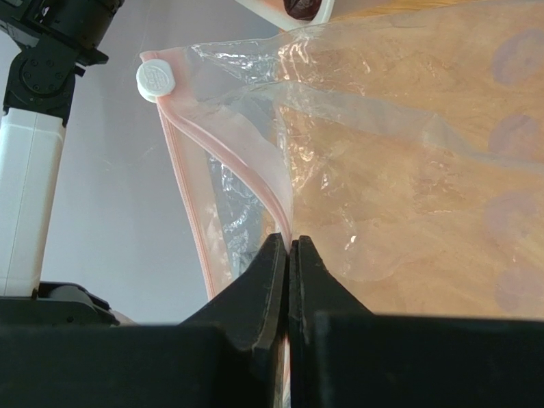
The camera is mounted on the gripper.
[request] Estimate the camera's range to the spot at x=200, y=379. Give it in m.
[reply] around 0.033m
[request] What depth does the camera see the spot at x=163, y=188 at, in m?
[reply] around 0.713m
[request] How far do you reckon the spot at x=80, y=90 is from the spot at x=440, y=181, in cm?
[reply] around 48.0cm
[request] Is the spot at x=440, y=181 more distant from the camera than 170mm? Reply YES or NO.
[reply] YES
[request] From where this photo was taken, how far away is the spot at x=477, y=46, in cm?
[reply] around 35.5cm
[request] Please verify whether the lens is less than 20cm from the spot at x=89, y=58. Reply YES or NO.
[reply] NO
